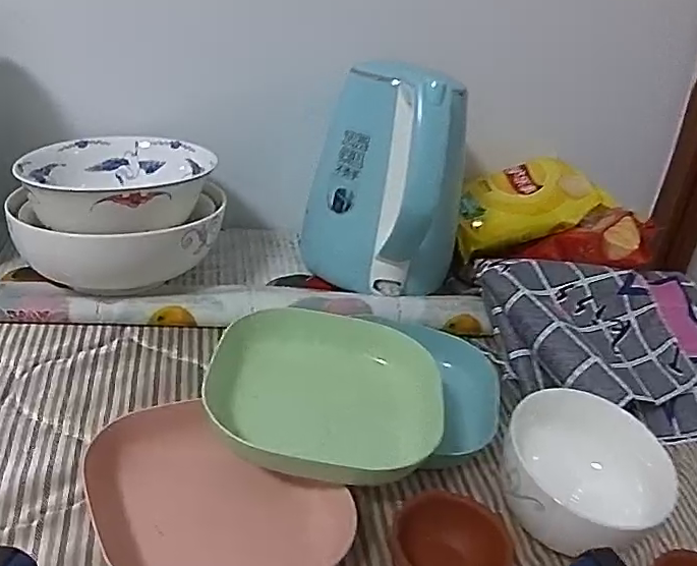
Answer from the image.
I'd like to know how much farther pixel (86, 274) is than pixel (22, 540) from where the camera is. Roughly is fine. 16cm
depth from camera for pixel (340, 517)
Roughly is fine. 33cm
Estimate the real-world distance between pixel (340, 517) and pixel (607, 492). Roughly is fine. 19cm
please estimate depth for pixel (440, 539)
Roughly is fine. 34cm
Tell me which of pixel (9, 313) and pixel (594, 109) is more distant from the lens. Pixel (594, 109)
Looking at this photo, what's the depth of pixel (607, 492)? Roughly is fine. 38cm
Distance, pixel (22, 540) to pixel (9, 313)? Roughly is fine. 21cm
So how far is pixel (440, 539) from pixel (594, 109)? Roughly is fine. 57cm
